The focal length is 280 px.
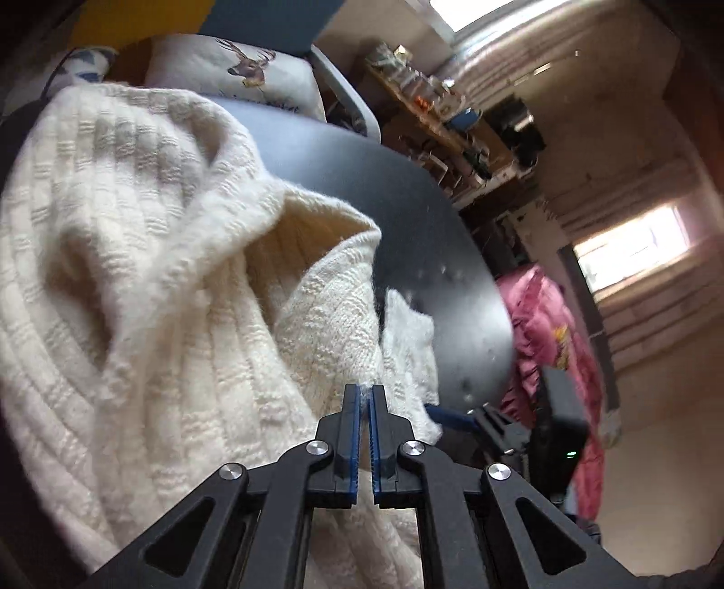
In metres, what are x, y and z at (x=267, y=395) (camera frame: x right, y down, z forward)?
(-0.042, 0.035, 0.116)

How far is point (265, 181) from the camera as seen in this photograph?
145 millimetres

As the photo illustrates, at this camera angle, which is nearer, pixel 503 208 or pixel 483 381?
pixel 483 381

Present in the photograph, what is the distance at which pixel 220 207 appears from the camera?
12.0 cm

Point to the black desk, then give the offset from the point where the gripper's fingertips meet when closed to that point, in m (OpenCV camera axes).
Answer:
(407, 227), offset (0.073, -0.174, 0.282)

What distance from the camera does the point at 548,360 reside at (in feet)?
2.82

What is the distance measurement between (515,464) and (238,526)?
0.612ft

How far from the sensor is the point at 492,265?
2.38 metres

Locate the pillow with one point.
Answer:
(254, 77)

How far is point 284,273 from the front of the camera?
17.7 cm

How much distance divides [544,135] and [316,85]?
2.51 m

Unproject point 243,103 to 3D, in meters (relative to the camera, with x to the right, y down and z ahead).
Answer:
(-0.159, -0.288, 0.269)

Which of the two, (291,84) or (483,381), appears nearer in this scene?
(483,381)

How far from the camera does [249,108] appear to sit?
272 millimetres

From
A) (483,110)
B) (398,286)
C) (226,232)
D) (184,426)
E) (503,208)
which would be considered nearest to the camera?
(184,426)

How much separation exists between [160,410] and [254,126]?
0.33 meters

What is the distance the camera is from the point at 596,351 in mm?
2113

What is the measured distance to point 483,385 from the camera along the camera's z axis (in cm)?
39.8

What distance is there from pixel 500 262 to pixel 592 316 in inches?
45.84

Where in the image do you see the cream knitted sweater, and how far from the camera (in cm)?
(150, 290), 9.1 cm
